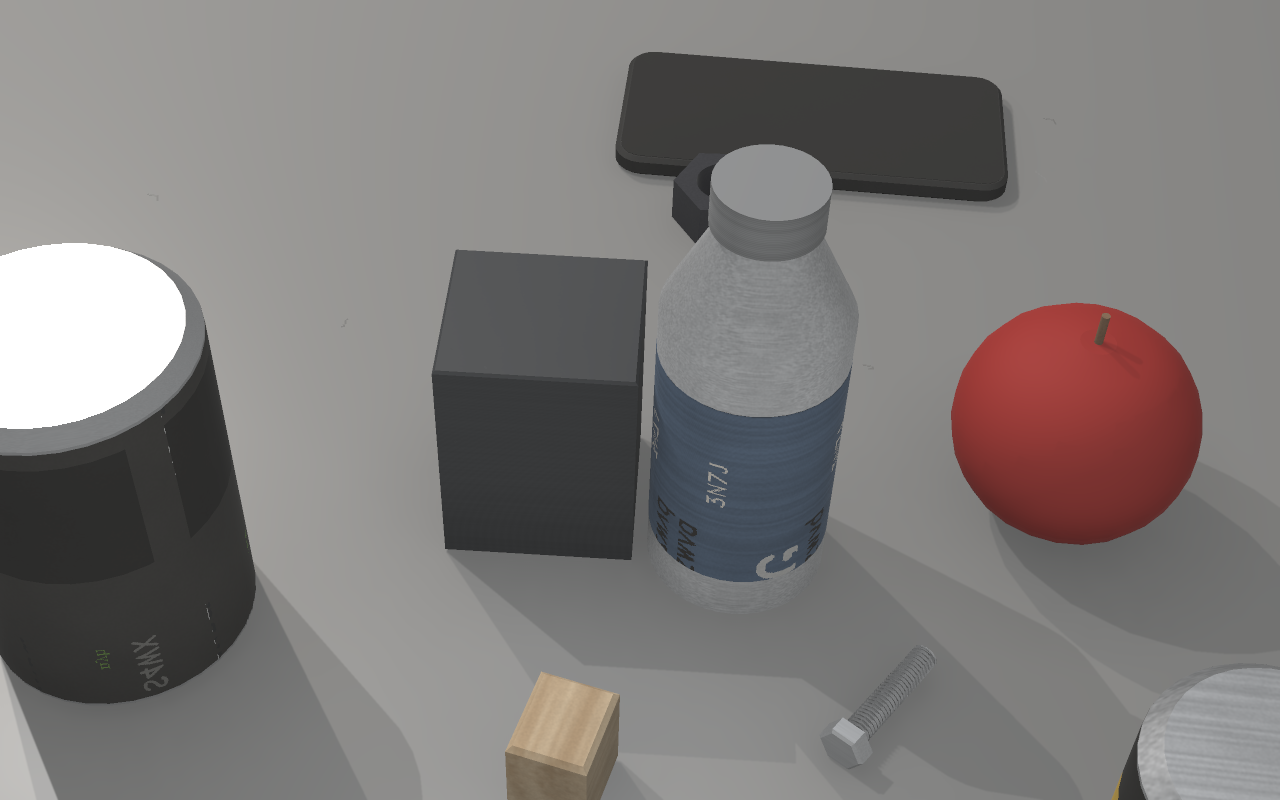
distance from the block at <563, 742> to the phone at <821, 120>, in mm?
Around 308 mm
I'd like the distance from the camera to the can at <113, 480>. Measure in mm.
Around 429 mm
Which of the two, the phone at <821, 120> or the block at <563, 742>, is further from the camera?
The phone
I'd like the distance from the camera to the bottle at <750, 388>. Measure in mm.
Around 454 mm
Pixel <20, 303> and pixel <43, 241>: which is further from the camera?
Pixel <43, 241>
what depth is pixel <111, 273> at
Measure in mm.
Around 453 mm
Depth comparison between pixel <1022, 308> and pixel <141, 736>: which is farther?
Pixel <1022, 308>
